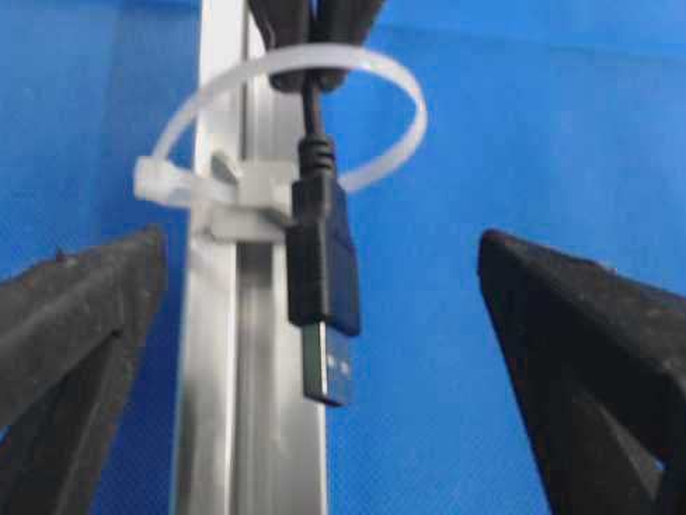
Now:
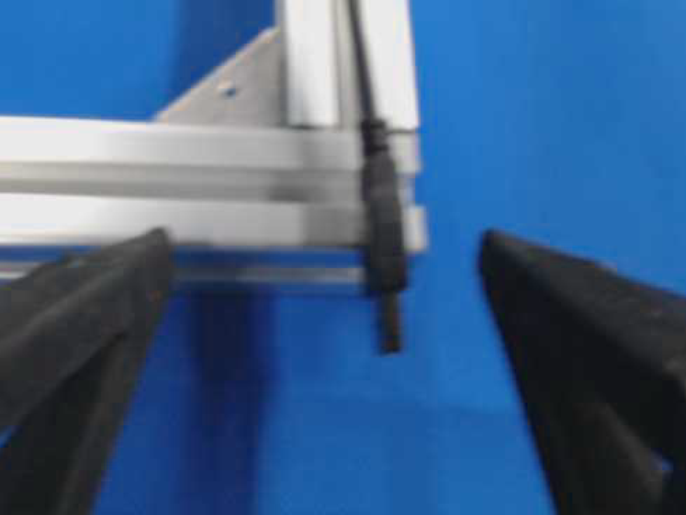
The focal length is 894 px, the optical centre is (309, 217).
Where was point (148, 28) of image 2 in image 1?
out of view
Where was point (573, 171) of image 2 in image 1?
out of view
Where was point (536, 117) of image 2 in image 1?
out of view
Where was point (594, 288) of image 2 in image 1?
on the gripper
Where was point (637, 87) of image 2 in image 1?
out of view
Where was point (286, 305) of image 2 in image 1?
out of view
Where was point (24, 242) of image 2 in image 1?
out of view
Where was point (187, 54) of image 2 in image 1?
out of view
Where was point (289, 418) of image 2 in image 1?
out of view
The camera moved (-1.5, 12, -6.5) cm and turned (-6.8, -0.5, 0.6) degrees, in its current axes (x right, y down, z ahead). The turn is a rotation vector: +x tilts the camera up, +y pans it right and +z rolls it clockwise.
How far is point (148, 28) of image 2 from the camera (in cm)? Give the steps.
In image 1: out of view, so can't triangulate
Depth ≈ 23.9 cm
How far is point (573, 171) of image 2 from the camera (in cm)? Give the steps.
In image 1: out of view, so can't triangulate
Depth ≈ 23.9 cm
